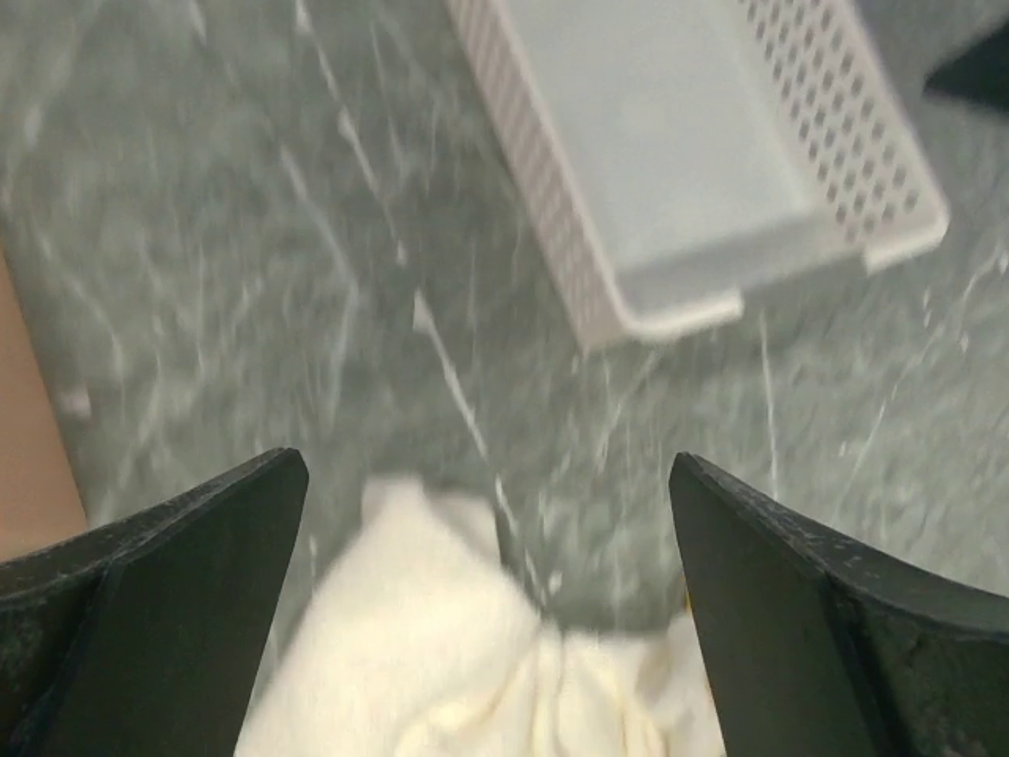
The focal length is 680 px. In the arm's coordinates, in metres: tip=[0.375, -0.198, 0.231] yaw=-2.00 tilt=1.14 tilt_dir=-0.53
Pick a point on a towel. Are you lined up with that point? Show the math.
Towel: at (428, 671)
Where the gripper would land if lowered vertically: (422, 507)
Offset right in the picture ≈ 0.005 m
Offset up in the picture ≈ -0.070 m
Picture right, in the arm's axes = (cos(yaw), sin(yaw)) = (cos(-2.00), sin(-2.00)) = (-0.416, -0.909)
Picture up, in the arm's axes = (-sin(yaw), cos(yaw)) = (0.909, -0.416)
Move = offset right × picture right + offset up × picture up = 0.005 × (-0.416, -0.909) + (-0.070) × (0.909, -0.416) = (-0.066, 0.025) m
Goal = tip + move = (0.375, -0.198) + (-0.066, 0.025) = (0.309, -0.173) m
Length of the move = √((-0.066)² + 0.025²) = 0.071 m
Lined up (within 0.02 m)? 0.071 ≥ 0.02, so no
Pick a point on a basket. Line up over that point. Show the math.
Basket: at (721, 169)
Where the gripper would land if lowered vertically: (422, 507)
Offset right in the picture ≈ 0.190 m
Offset up in the picture ≈ 0.224 m
Picture right, in the arm's axes = (cos(yaw), sin(yaw)) = (cos(-2.00), sin(-2.00)) = (-0.416, -0.909)
Picture up, in the arm's axes = (-sin(yaw), cos(yaw)) = (0.909, -0.416)
Move = offset right × picture right + offset up × picture up = 0.190 × (-0.416, -0.909) + 0.224 × (0.909, -0.416) = (0.125, -0.266) m
Goal = tip + move = (0.375, -0.198) + (0.125, -0.266) = (0.500, -0.464) m
Length of the move = √(0.125² + (-0.266)²) = 0.294 m
Lined up to begin with (within 0.02 m)? 0.294 ≥ 0.02, so no
